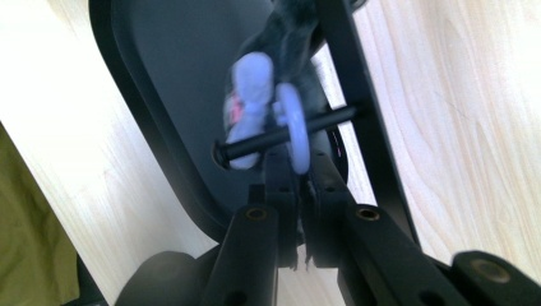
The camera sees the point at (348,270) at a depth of 72 mm.
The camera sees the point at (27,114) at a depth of 263 mm.
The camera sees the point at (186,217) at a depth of 281 mm.
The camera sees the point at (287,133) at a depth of 94 mm.
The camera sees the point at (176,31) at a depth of 246 mm.
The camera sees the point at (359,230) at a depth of 64 mm.
